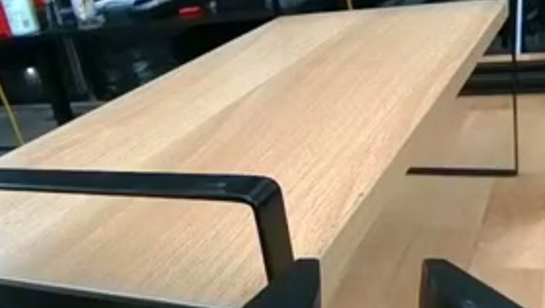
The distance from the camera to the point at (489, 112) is 68 centimeters.
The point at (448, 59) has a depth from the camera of 34 centimeters.
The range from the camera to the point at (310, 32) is 47 centimeters.
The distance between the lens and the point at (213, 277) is 18 centimeters.
